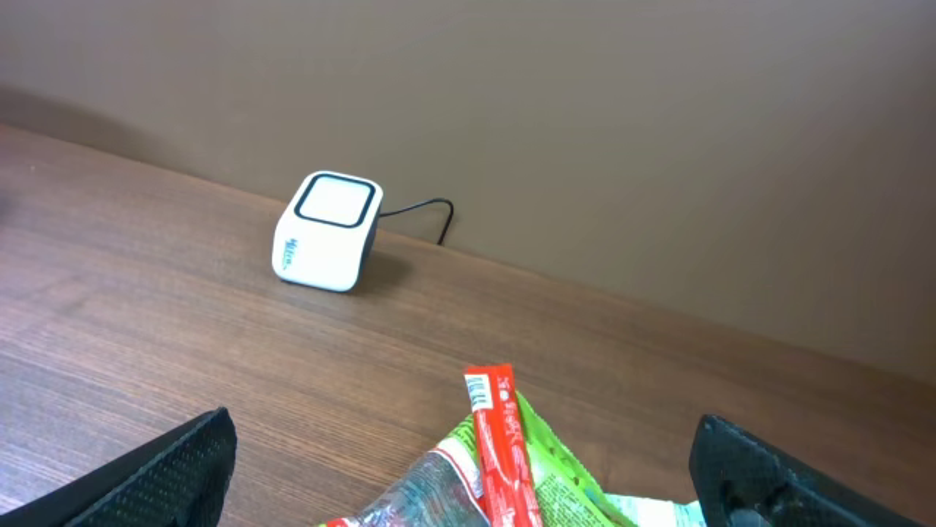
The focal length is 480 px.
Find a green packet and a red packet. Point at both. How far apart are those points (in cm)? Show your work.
Green packet: pixel (433, 498), depth ~ 26.4 cm
Red packet: pixel (512, 504), depth ~ 25.6 cm
Difference across the image ~ 4.3 cm
Depth difference = 26.4 - 25.6 = 0.8 cm
Total distance = sqrt(difference across the image**2 + depth difference**2) = sqrt(4.3**2 + 0.8**2) = 4.4 cm
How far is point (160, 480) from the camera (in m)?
0.072
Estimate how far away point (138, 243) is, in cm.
49.1
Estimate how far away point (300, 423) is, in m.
0.327
